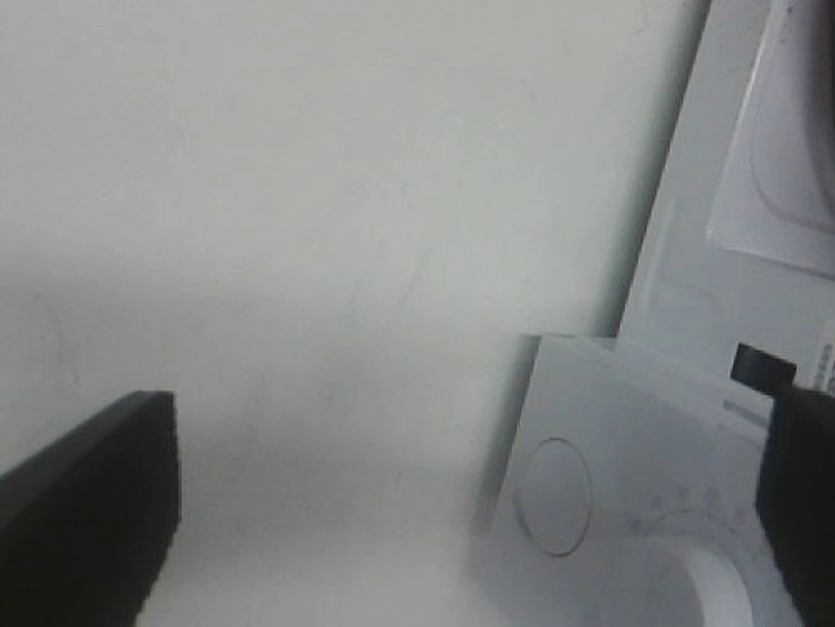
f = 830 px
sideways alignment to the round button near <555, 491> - 31 millimetres right.
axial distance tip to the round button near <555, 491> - 133 millimetres.
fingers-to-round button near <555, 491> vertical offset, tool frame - 111 millimetres down.
